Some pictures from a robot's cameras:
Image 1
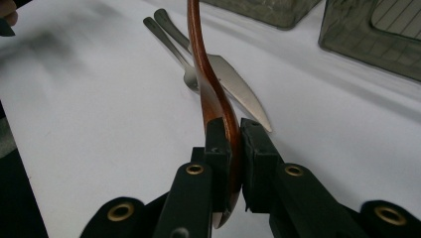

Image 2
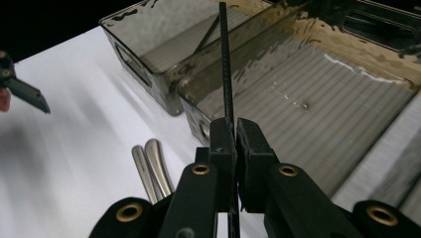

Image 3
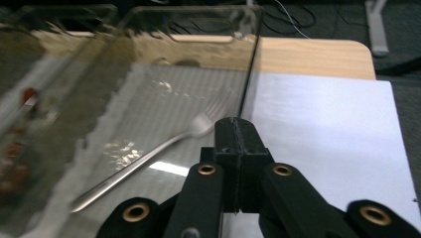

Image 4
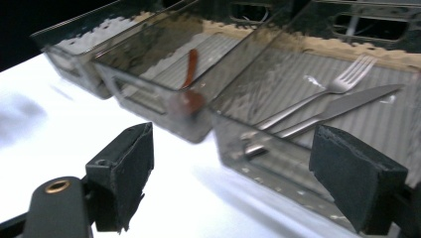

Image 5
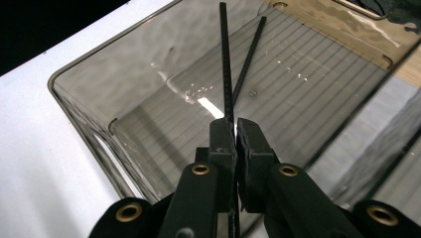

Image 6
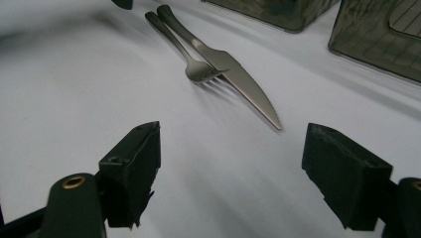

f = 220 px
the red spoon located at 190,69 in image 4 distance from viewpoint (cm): 33.6
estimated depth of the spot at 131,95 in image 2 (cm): 31.4
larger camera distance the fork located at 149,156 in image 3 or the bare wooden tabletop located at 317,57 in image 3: bare wooden tabletop
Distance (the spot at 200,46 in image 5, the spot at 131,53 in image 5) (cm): 7.7
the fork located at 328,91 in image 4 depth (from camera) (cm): 27.3
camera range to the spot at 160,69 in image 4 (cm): 35.6
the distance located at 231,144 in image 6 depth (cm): 14.4
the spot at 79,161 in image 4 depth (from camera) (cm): 24.9
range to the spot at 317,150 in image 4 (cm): 9.1
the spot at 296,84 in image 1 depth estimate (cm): 17.6
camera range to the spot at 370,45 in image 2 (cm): 28.7
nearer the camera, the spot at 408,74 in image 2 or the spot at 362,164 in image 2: spot at 362,164 in image 2
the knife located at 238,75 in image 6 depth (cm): 17.9
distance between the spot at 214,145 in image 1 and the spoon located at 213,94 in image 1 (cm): 2.6
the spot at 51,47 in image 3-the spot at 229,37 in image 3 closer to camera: spot at 229,37 in image 3
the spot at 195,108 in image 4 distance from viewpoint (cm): 21.3
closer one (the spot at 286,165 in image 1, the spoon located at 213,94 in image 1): spot at 286,165 in image 1
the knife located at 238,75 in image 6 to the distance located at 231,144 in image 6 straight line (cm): 6.5
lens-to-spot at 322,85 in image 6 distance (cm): 16.3
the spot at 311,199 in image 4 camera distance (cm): 16.5
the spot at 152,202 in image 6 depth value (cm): 12.9
